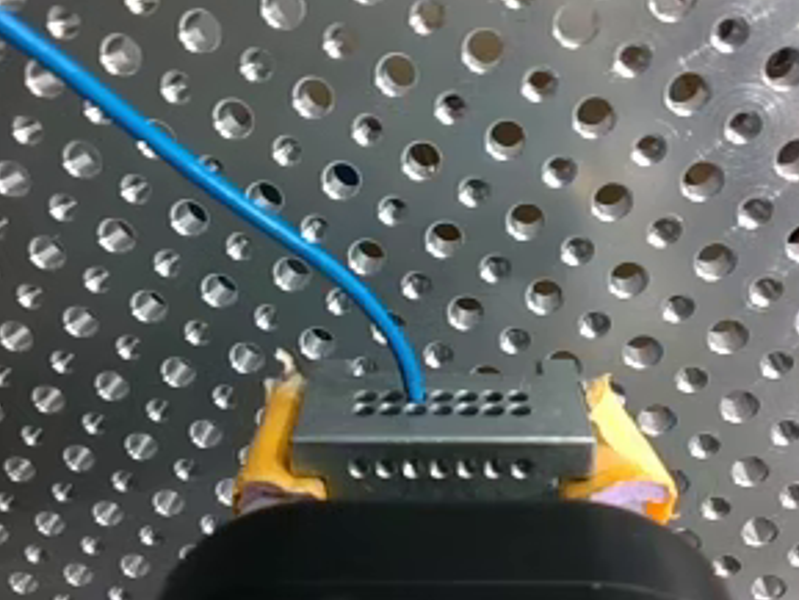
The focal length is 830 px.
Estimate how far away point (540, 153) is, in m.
0.19
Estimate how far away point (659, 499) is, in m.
0.12
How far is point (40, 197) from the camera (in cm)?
20.8
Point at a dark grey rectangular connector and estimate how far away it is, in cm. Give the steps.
Position in the image: (496, 438)
Edge pixels: (294, 433), (589, 430)
Span in pixels = √((589 − 294)² + (433 − 430)²) = 295 px
Actual span ≈ 4.1 cm
Distance = focal length × actual span ÷ span in pixels = 830 × 4.1 ÷ 295 = 11.5 cm
